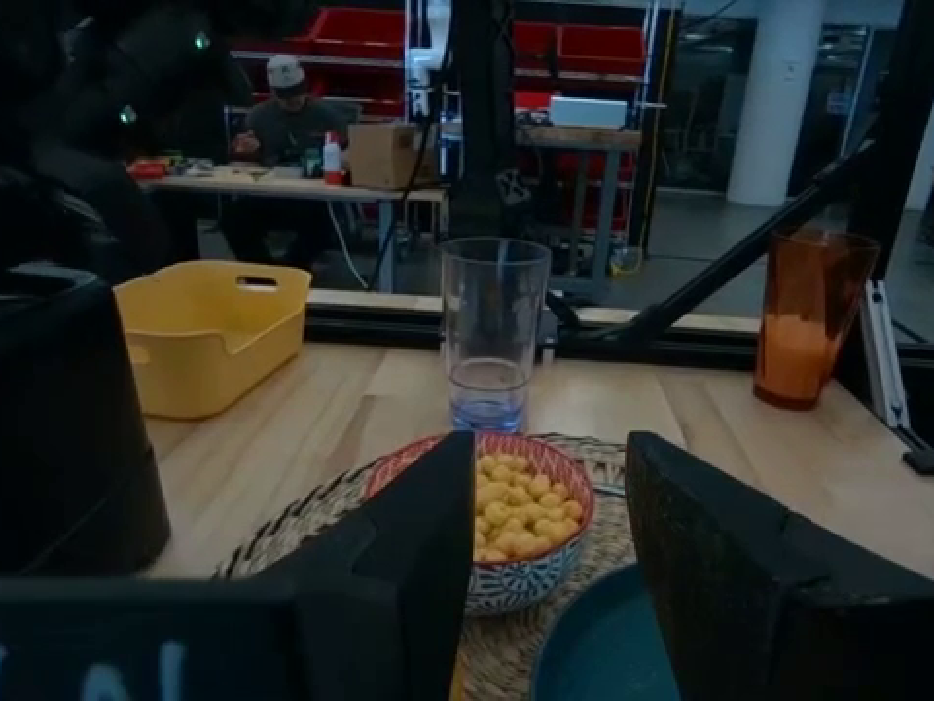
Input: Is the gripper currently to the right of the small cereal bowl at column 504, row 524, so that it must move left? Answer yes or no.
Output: yes
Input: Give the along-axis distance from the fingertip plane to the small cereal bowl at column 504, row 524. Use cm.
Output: 16.1 cm or so.
